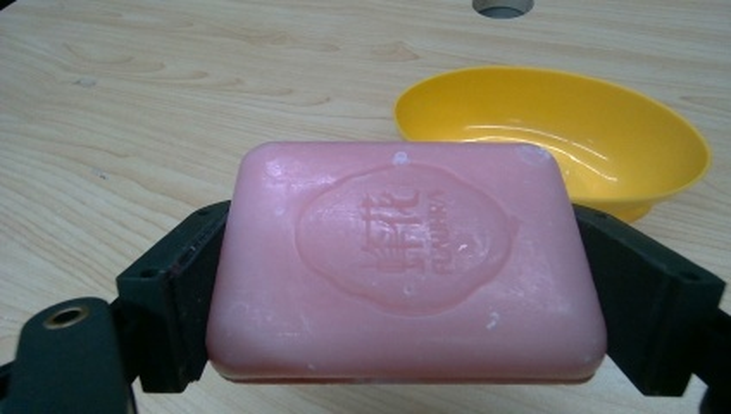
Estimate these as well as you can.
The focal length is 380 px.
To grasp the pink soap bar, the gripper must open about 4.7 cm.
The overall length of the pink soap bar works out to 7.1 cm.
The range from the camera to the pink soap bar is 6.9 cm.
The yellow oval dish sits 17.6 cm from the camera.
